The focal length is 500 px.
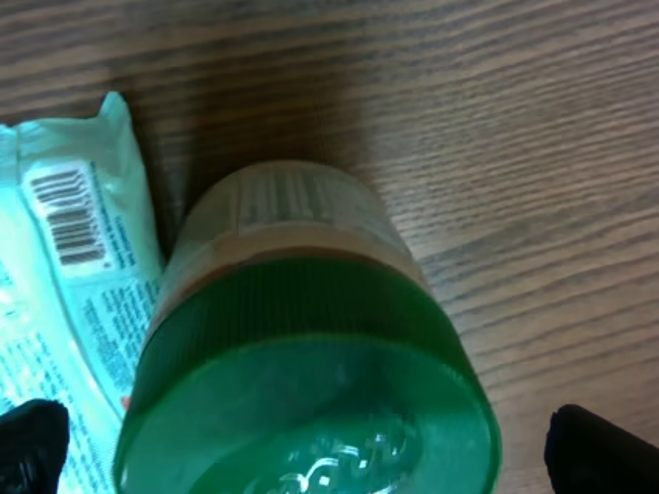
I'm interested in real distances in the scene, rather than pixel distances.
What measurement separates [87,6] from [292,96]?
0.182 feet

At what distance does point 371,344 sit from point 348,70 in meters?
0.089

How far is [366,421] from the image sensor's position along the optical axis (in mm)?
78

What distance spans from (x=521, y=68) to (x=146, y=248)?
11.5 cm

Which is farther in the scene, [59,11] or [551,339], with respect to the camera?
[551,339]

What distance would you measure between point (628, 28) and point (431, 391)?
0.124m

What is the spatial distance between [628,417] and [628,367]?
0.027m

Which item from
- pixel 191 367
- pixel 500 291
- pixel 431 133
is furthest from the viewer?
pixel 500 291

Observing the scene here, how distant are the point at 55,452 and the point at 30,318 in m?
0.053

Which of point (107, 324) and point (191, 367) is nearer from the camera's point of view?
point (191, 367)

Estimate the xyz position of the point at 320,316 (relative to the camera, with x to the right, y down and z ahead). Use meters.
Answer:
(-0.001, 0.010, 0.074)

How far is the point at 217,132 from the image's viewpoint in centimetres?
13.9

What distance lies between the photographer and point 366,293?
0.081 metres

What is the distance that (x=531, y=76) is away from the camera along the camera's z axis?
5.65 inches

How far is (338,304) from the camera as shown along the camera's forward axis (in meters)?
0.077

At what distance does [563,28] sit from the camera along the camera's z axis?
0.139 m

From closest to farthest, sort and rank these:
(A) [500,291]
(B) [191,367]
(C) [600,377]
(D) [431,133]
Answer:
(B) [191,367] → (D) [431,133] → (A) [500,291] → (C) [600,377]

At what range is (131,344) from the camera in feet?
0.449

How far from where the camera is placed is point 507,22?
136 mm

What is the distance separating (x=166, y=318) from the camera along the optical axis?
0.087m

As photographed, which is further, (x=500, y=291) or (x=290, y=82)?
(x=500, y=291)

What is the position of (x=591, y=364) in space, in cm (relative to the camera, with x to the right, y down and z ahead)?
(10.0, 4.5, 19.5)

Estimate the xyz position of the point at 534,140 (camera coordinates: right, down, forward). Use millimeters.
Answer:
(61, -32, 152)
